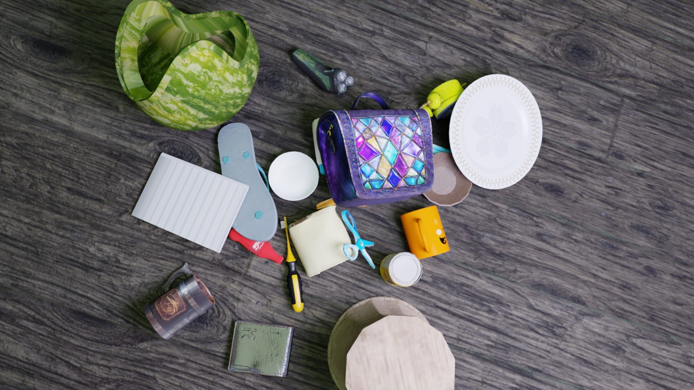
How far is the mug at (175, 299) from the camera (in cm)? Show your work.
Endpoints: (149, 323), (203, 282)
True size ~ 13.2 cm
Apparent size = sqrt((203 - 149)**2 + (323 - 282)**2) = 68 px
Focal length ~ 500 px
Distance = focal length * true size / apparent size = 500 * 13.2 / 68 = 97.1 cm
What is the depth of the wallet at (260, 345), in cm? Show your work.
Endpoints: (231, 345), (290, 353)
True size ~ 11.8 cm
Apparent size = sqrt((290 - 231)**2 + (353 - 345)**2) = 60 px
Distance = focal length * true size / apparent size = 500 * 11.8 / 60 = 98.3 cm
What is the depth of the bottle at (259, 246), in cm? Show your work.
Endpoints: (228, 236), (283, 257)
True size ~ 11.9 cm
Apparent size = sqrt((283 - 228)**2 + (257 - 236)**2) = 59 px
Distance = focal length * true size / apparent size = 500 * 11.9 / 59 = 100.8 cm
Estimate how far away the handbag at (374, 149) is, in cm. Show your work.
Endpoints: (315, 143), (432, 143)
True size ~ 23.1 cm
Apparent size = 432 - 315 = 117 px
Distance = focal length * true size / apparent size = 500 * 23.1 / 117 = 98.7 cm
